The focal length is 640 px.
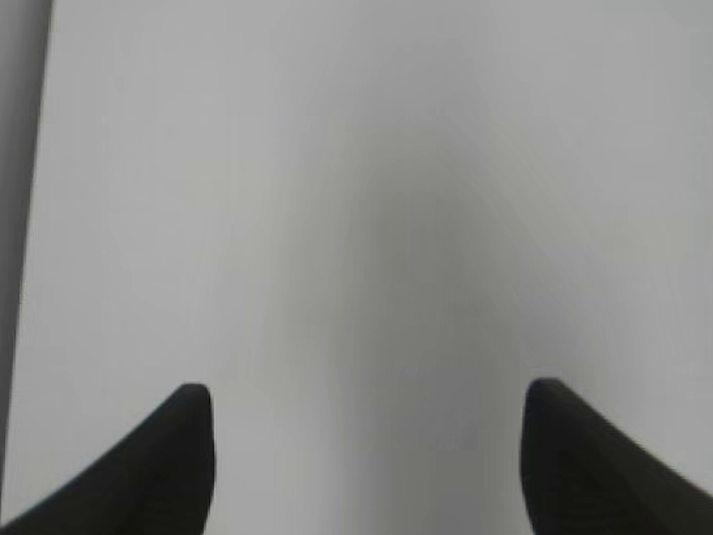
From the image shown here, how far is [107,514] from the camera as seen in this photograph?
0.079 meters

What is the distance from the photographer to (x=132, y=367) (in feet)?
1.037

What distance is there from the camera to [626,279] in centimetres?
25.3

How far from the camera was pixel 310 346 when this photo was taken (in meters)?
0.289

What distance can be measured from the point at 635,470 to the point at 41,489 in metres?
0.309

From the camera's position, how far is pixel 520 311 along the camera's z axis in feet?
0.862

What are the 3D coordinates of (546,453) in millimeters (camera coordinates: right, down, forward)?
(31, 30, 107)

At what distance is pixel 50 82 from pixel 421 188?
24.4 cm

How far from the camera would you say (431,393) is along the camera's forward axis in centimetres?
26.7

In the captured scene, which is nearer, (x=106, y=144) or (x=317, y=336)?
(x=317, y=336)

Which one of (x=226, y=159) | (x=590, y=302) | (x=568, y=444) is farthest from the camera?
(x=226, y=159)

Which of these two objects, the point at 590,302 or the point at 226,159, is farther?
the point at 226,159

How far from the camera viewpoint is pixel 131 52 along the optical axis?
0.369m

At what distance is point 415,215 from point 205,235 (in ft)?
0.354

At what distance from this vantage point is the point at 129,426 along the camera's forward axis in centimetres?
30.9

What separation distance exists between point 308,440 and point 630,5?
0.769 ft

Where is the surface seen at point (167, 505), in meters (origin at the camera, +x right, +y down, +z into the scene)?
(-0.028, 0.035, 0.097)

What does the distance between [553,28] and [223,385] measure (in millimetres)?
221

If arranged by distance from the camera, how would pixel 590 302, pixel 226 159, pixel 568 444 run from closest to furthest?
pixel 568 444, pixel 590 302, pixel 226 159

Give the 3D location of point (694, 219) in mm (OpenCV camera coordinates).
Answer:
(130, -19, 250)

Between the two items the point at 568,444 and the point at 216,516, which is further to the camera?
the point at 216,516

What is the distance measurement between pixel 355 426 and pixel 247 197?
0.123m

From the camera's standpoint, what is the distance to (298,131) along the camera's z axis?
318mm
